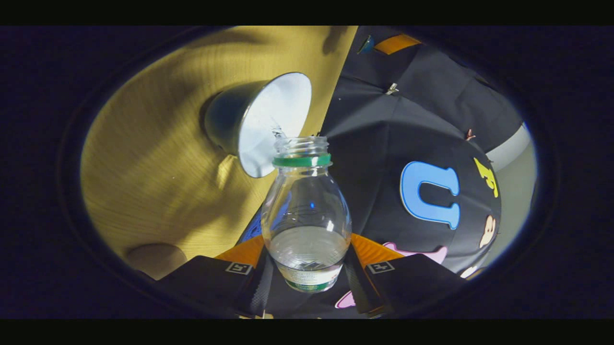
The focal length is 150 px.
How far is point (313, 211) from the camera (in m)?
0.085
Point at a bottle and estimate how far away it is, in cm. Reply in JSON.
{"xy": [305, 222], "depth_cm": 8.4}
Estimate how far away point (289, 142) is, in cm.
8.2
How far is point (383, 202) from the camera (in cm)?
43.3
